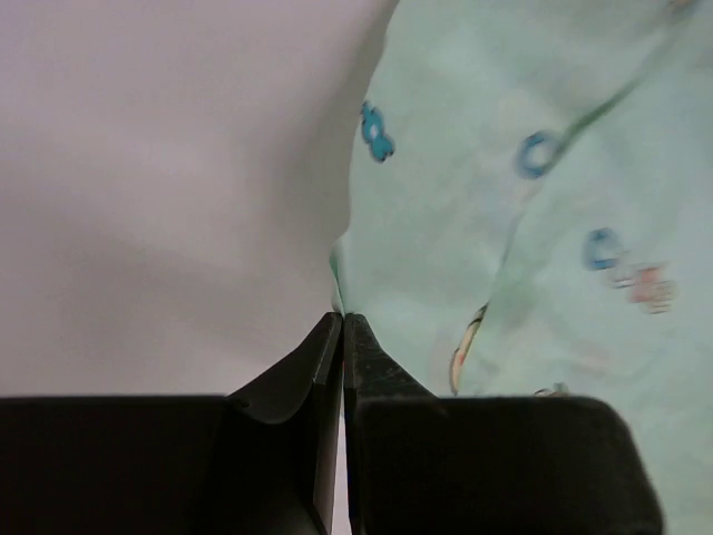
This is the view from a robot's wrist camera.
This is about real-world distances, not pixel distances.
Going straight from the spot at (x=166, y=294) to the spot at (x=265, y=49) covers 149 mm.
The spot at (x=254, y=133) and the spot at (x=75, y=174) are 98 mm apart.
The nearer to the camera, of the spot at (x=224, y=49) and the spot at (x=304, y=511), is the spot at (x=304, y=511).
